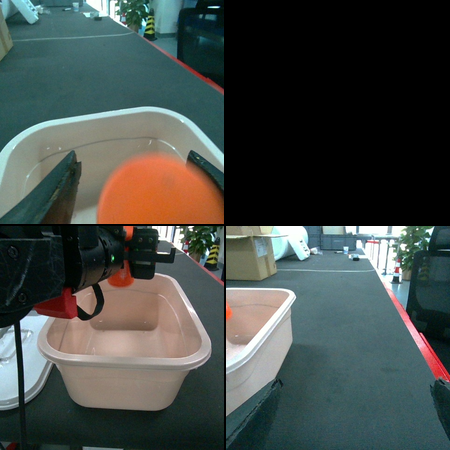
Prompt: Along the approach direction, how far is the box near (256, 347) past the fingertips? [centimeters]
Response: 14.6 cm

Prompt: Must the jaws be moved left so they line up with the box near (256, 347)?
Response: Yes

